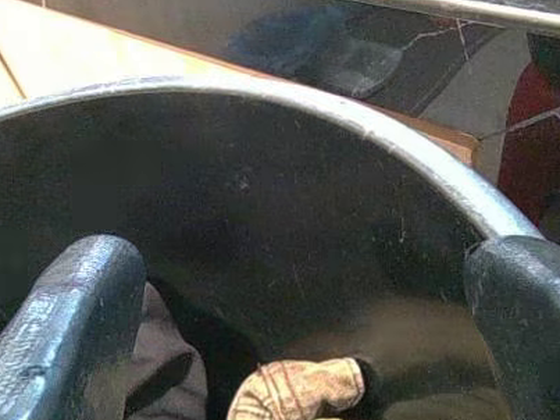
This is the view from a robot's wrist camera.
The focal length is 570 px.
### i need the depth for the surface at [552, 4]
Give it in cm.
30.2cm

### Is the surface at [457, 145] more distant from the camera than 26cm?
yes

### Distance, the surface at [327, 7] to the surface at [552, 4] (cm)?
16.1cm

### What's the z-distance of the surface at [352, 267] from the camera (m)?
0.197m

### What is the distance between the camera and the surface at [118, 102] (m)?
0.207m

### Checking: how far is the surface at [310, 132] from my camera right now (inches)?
6.8in

